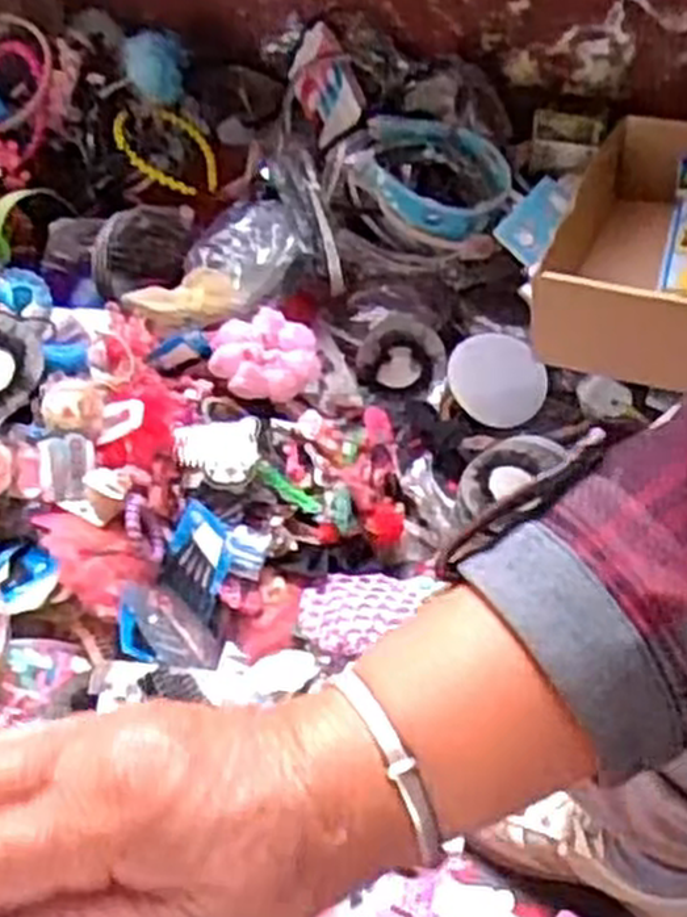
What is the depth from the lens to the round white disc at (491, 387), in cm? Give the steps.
Opposite edges: (447, 381), (548, 381)
True size across the view ≈ 9.3 cm
Size in pixels = 548 - 447 = 101 px
Focal length ≈ 1050 px
Distance = focal length × true size / size in pixels = 1050 × 9.3 / 101 = 96.7 cm
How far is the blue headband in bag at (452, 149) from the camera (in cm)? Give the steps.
Opposite edges: (366, 129), (508, 200)
True size across the view ≈ 15.6 cm
Size in pixels = √((508 - 366)² + (200 - 129)²) = 159 px
Distance = focal length × true size / size in pixels = 1050 × 15.6 / 159 = 103.0 cm
